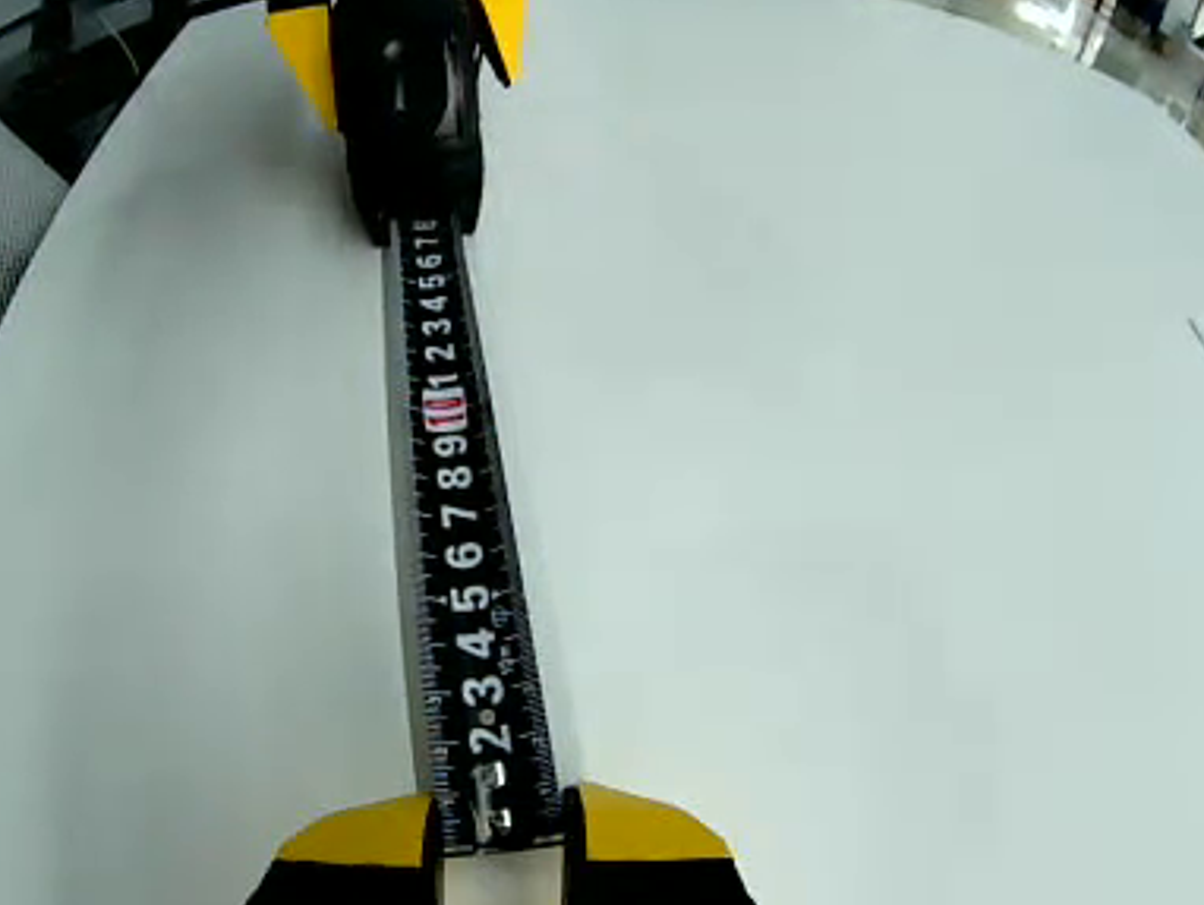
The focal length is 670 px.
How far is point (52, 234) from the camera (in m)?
0.245
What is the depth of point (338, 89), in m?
0.192
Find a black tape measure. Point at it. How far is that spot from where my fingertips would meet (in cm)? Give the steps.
Where the fingertips would meet: at (524, 768), depth ≈ 12.5 cm
Black tape measure: at (493, 783), depth ≈ 11.4 cm
Forward = object depth − fingertip depth = 11.4 − 12.5 = -1.1 cm
Right of the fingertips ≈ -0.6 cm
Down from the fingertips ≈ -0.2 cm
Total distance = √(forward² + right² + down²) = √((-1.1)² + (-0.6)² + (-0.2)²) = 1.3 cm
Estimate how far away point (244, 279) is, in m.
0.211
